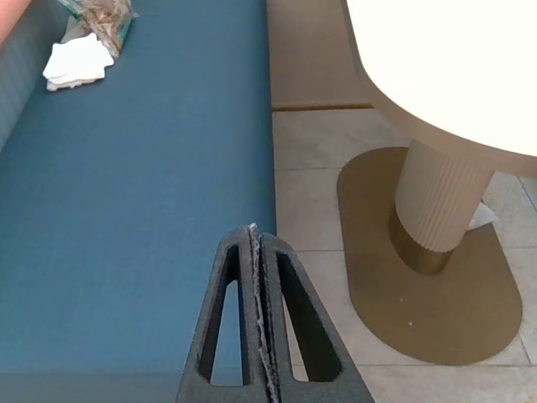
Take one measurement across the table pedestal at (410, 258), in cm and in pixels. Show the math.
True span ≈ 39.0 cm
Opposite edges: (347, 273), (498, 239)
Span in the image = sqrt((498 - 347)^2 + (273 - 239)^2) = 155 px
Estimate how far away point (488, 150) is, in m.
0.32
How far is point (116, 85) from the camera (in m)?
0.94
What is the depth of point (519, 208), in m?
1.20
